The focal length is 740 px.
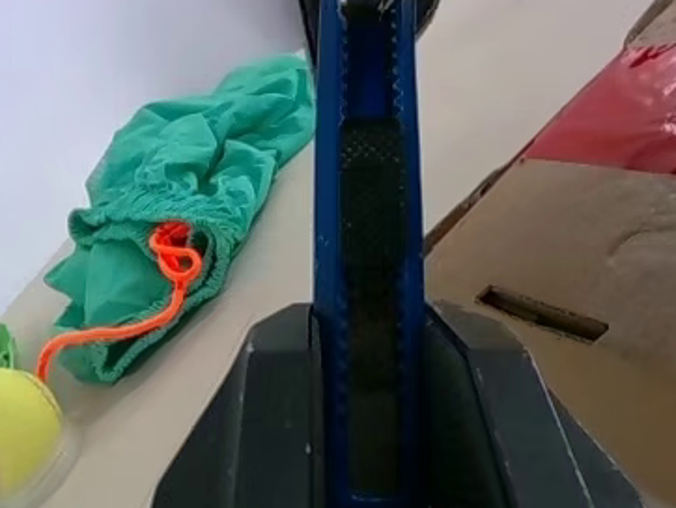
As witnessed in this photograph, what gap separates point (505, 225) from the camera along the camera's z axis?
0.180 meters

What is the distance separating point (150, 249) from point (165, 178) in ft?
0.204

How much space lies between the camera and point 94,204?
1.551ft

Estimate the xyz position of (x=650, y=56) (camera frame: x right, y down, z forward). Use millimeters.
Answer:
(84, -53, 201)

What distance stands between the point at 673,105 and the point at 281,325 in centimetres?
13.4

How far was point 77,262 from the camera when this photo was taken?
19.22 inches

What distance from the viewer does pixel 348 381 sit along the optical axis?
84 millimetres

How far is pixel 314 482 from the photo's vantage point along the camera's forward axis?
0.063 m

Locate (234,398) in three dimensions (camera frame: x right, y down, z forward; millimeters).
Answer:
(-10, 14, 71)

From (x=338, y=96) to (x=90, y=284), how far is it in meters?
0.371

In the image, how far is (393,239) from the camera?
0.091 m

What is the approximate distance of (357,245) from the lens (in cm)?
9.0

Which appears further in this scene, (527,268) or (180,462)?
(527,268)

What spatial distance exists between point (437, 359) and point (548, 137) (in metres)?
0.135

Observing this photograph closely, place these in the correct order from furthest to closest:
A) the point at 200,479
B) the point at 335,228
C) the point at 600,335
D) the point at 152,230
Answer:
the point at 152,230 → the point at 600,335 → the point at 335,228 → the point at 200,479

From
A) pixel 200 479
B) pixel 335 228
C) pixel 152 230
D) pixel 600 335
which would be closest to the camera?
pixel 200 479

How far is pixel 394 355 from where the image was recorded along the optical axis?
0.278ft

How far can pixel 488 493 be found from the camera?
0.063 metres

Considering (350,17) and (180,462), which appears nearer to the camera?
(180,462)

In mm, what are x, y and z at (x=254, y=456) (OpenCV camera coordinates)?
(-7, 18, 64)

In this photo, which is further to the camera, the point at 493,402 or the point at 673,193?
the point at 673,193

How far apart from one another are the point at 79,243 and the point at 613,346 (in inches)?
15.56

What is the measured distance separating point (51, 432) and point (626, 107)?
0.309 meters
